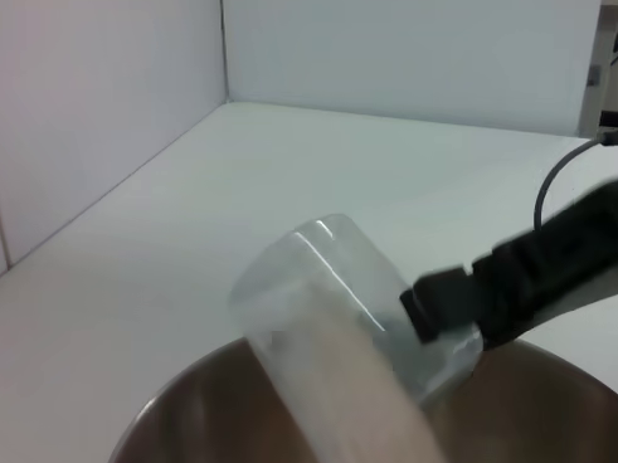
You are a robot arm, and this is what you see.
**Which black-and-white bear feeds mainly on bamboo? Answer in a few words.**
The giant panda

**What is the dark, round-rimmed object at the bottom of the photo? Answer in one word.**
Bowl

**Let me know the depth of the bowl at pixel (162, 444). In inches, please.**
13.0 in

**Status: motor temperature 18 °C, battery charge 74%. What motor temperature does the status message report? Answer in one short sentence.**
The motor temperature is 18 °C.

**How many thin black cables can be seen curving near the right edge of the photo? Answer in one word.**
One

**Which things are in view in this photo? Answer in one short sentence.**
A clear plastic cup, a dark bowl, a black gripper, a white tabletop and white panels are in view.

